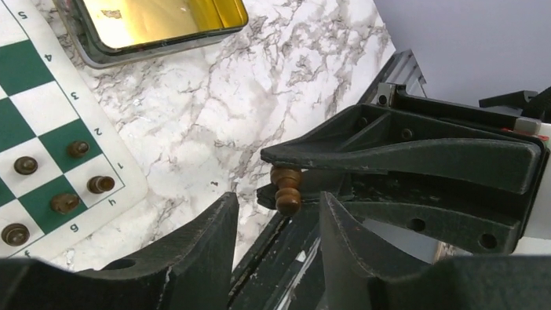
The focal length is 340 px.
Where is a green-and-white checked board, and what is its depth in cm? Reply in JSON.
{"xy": [31, 111], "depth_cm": 28.3}
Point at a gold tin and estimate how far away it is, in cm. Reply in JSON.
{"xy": [142, 10], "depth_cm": 35.4}
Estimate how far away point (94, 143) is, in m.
0.315
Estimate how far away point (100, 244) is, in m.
0.311
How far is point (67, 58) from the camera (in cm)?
30.5
